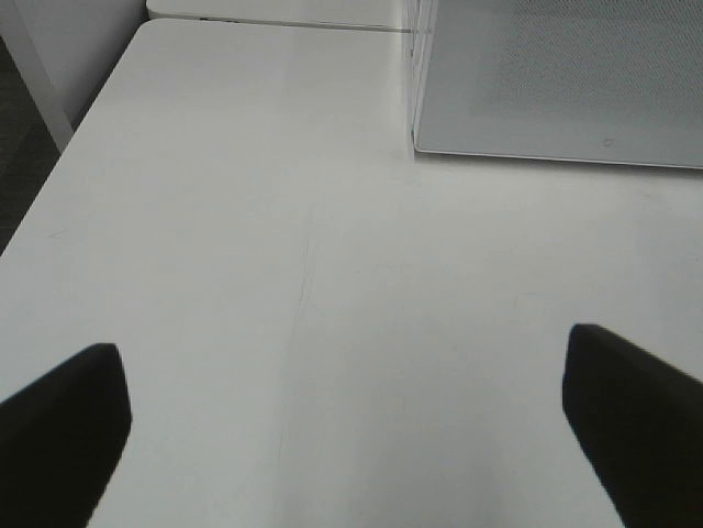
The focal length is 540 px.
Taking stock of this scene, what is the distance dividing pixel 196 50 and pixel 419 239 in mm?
416

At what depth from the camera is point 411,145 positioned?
0.573 metres

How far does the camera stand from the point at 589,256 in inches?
18.50

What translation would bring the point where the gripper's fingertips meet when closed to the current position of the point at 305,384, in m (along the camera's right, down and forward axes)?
(-0.032, 0.073, 0.273)

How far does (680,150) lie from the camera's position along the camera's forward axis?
20.20 inches

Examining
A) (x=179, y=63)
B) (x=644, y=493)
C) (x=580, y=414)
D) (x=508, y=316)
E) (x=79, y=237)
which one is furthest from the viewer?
(x=179, y=63)

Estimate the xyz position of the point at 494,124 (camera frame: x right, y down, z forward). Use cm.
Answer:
(13.5, -10.7, 50.5)

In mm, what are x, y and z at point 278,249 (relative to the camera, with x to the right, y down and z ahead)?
(-63, 8, 479)

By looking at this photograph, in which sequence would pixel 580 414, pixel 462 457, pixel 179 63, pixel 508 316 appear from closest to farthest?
pixel 580 414 < pixel 462 457 < pixel 508 316 < pixel 179 63

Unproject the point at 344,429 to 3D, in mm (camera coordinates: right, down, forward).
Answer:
(-4, 130, 372)

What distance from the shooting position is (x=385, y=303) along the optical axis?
441 millimetres

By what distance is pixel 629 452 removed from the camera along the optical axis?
9.9cm

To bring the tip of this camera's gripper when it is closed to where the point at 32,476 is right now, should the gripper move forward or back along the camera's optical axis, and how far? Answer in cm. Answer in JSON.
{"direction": "back", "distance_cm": 3.4}

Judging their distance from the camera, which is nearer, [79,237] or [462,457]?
[462,457]

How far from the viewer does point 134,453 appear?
362 millimetres

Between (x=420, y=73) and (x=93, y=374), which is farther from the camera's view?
(x=420, y=73)

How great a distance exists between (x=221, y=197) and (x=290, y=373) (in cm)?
20.1

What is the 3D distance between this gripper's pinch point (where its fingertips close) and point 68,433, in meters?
0.055

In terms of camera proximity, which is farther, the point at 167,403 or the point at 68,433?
the point at 167,403

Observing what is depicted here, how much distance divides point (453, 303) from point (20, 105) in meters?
0.893

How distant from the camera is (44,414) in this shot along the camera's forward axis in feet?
0.296

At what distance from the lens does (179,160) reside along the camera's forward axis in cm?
55.9

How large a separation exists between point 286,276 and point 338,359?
90 mm

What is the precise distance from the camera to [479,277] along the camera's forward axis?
0.457m

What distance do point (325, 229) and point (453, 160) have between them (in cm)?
15.8

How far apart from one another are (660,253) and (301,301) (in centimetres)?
31.1

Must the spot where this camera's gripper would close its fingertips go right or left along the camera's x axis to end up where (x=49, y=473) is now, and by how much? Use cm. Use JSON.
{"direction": "left", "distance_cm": 5.0}
